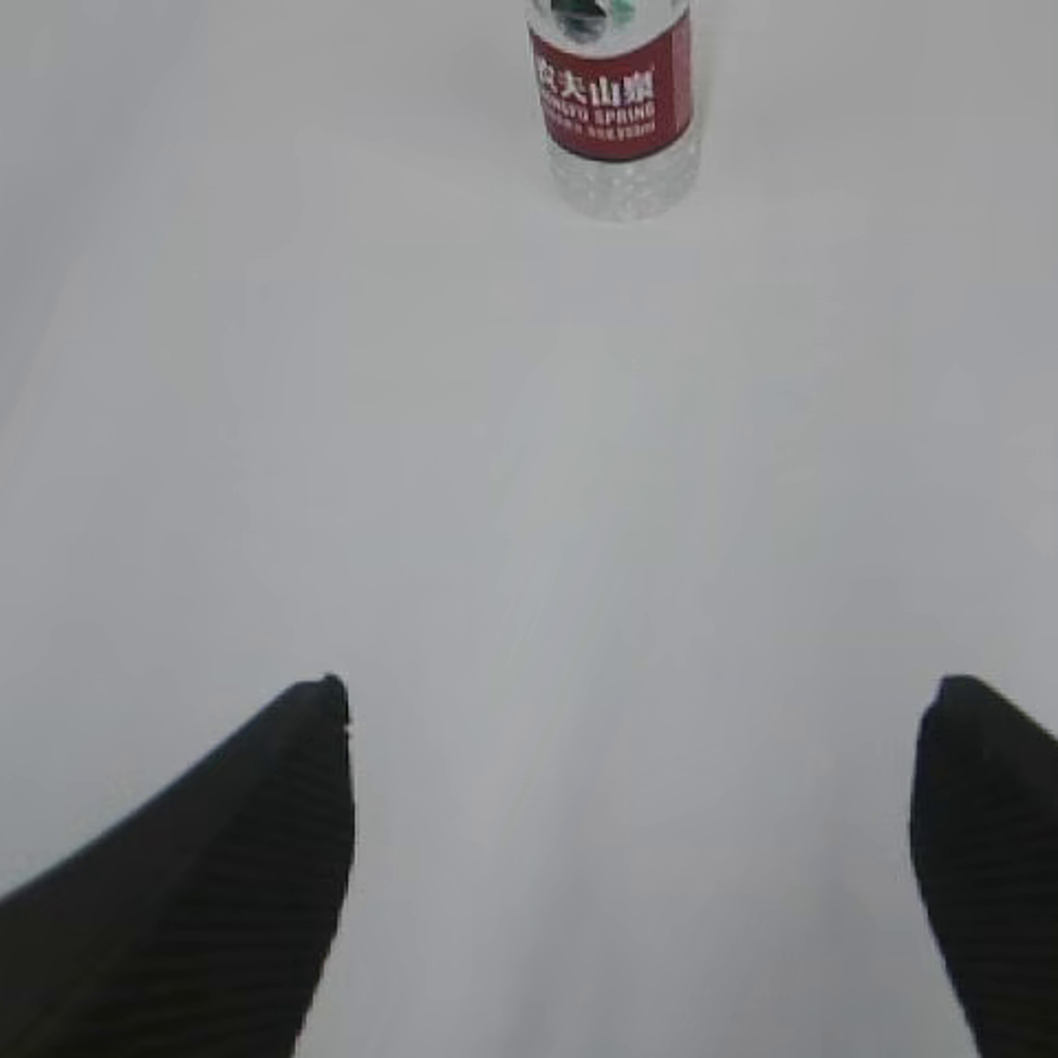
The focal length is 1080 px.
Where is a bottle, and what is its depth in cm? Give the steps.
Location: (613, 60)
Endpoints: (543, 112), (692, 102)
Size in pixels = sqrt((692 - 543)^2 + (112 - 102)^2) = 149 px
True size ≈ 5.9 cm
Distance from the camera = focal length * true size / size in pixels = 1080 * 5.9 / 149 = 42.8 cm
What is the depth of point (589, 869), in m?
0.322
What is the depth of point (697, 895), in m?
0.317
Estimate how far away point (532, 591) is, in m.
0.371
